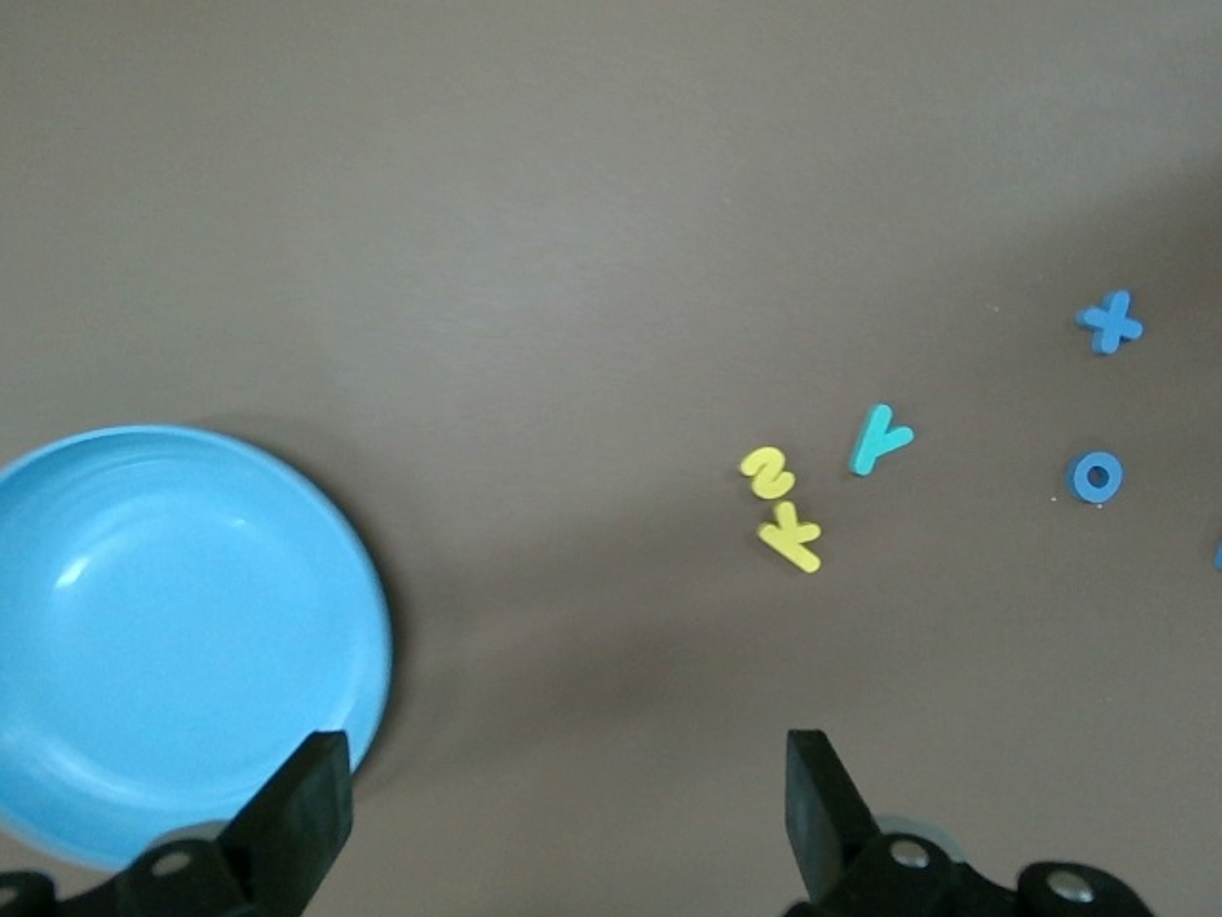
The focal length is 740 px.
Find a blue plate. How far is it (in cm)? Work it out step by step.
Pixel: (193, 606)
Edges: (195, 430), (195, 822)
Size in pixels = 822 - 430 = 392 px
Real size ≈ 18.1 cm
Depth = focal length × real size / size in pixels = 740 × 18.1 / 392 = 34.2 cm
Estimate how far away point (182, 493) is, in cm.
33.3
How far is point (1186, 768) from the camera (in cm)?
38.1
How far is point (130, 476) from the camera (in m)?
0.329
